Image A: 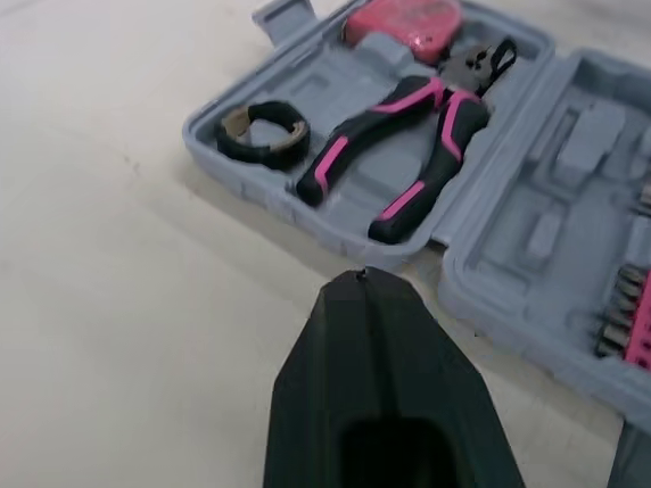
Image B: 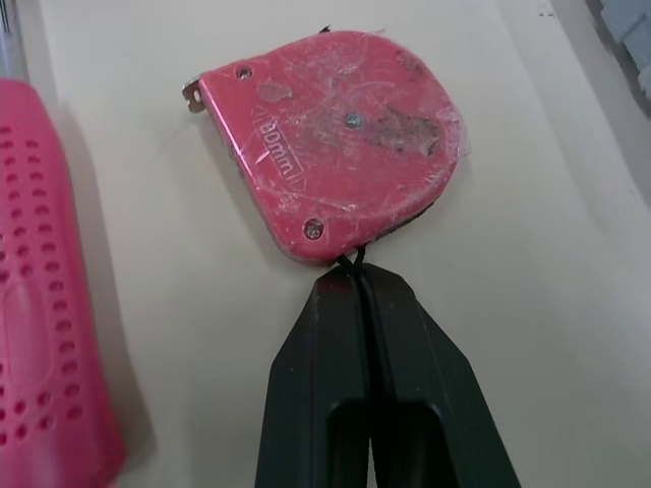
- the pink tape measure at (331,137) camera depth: 3.8 inches.
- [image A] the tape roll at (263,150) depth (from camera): 7.6 inches.
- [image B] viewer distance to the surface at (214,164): 4.4 inches.
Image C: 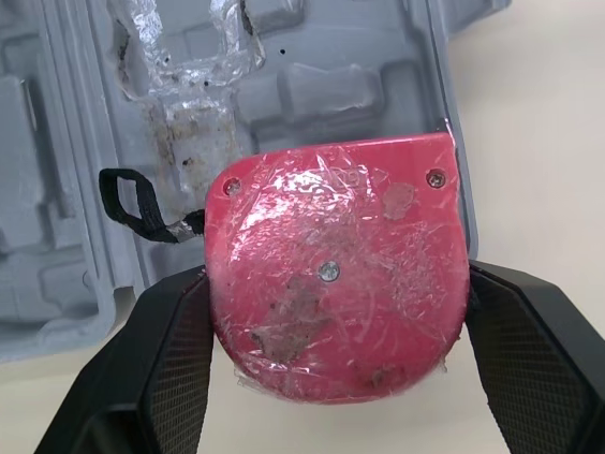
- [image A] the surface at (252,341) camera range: 6.4 inches.
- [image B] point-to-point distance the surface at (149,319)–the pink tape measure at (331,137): 2.5 inches.
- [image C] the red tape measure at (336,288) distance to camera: 3.5 inches.
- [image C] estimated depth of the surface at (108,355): 2.5 inches.
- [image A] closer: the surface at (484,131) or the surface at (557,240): The surface at (557,240).
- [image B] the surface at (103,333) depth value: 3.8 inches.
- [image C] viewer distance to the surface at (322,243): 3.5 inches.
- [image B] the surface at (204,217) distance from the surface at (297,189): 1.2 inches.
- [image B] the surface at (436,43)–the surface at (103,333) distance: 5.1 inches.
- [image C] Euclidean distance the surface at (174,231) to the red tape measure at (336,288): 2.4 inches.
